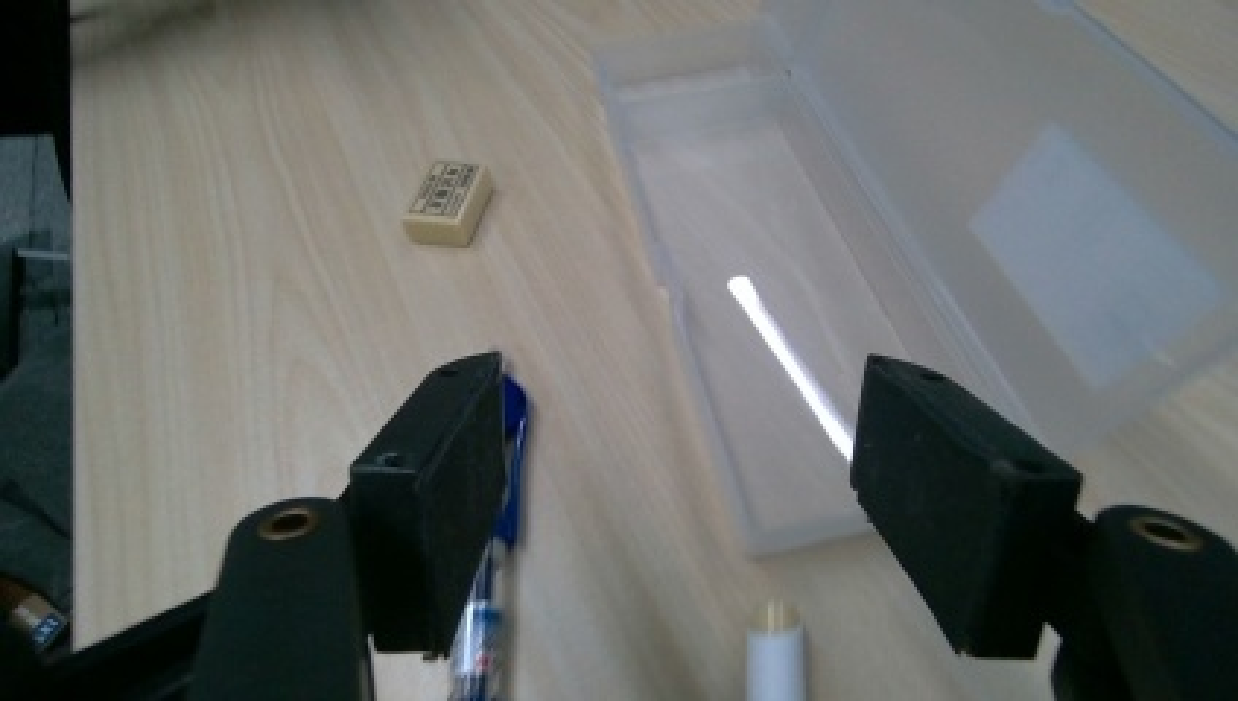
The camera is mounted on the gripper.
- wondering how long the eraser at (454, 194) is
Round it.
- Approximately 3 centimetres.
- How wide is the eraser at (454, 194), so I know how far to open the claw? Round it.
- Approximately 2 centimetres.
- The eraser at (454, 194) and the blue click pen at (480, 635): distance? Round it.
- Approximately 15 centimetres.
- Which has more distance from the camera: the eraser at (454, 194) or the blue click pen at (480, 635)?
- The eraser.
